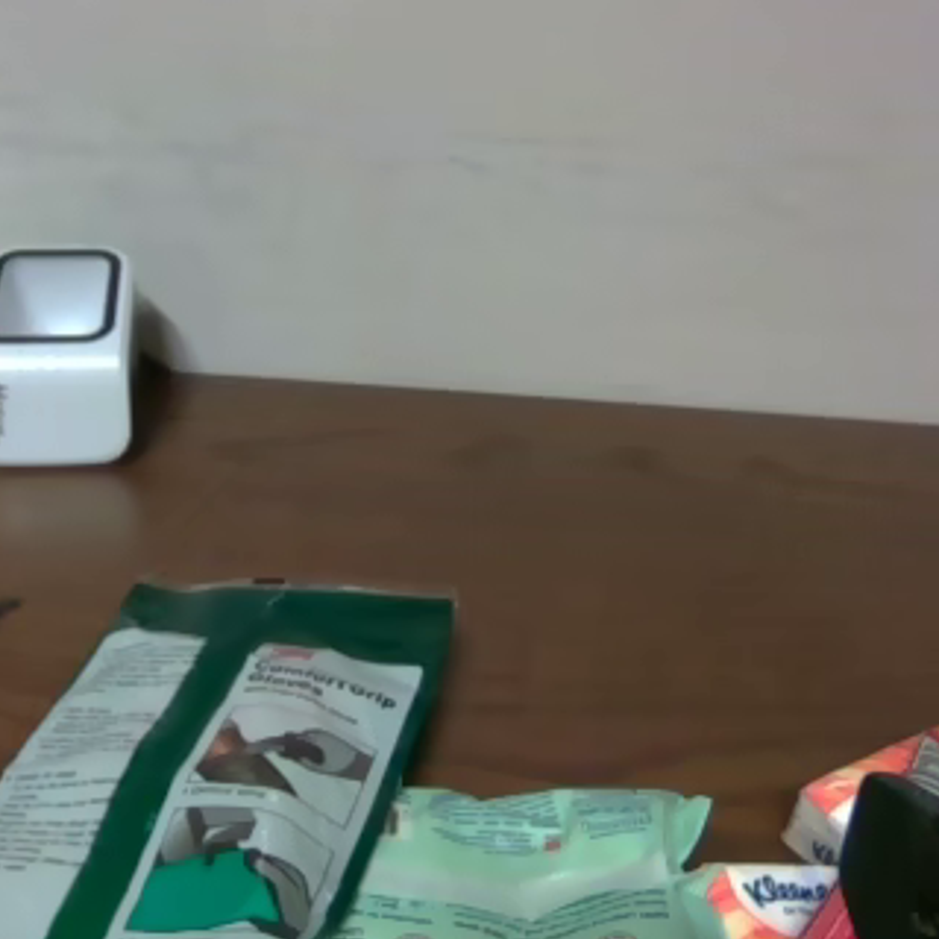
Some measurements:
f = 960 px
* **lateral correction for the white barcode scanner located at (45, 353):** left
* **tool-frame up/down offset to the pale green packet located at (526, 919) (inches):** 5.4 down
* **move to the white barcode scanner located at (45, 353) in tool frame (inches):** 6.2 left, 2.1 down and 16.1 forward
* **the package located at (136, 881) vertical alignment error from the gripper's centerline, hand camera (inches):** 4.9 down
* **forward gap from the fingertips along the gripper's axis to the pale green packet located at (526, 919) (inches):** 4.7
